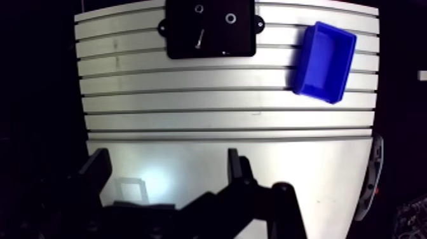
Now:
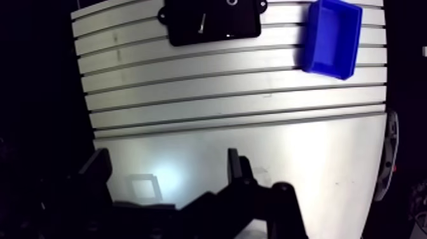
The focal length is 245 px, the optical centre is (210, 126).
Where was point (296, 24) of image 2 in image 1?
[291, 46]
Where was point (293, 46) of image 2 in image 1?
[287, 67]
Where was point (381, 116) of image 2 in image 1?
[367, 140]
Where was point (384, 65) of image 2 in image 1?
[374, 91]
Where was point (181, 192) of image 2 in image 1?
[168, 198]
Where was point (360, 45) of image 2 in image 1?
[352, 70]
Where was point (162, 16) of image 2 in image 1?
[162, 28]
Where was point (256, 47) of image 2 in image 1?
[250, 66]
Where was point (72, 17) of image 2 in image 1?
[75, 19]
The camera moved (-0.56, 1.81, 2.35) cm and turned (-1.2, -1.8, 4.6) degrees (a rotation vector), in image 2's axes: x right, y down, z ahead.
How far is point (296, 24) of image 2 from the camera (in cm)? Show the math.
In image 1: (291, 46)
Lens distortion: too large to triangulate
Estimated depth ≈ 49.6 cm
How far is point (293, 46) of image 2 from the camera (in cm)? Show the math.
In image 1: (287, 67)
Lens distortion: too large to triangulate
Estimated depth ≈ 51.2 cm
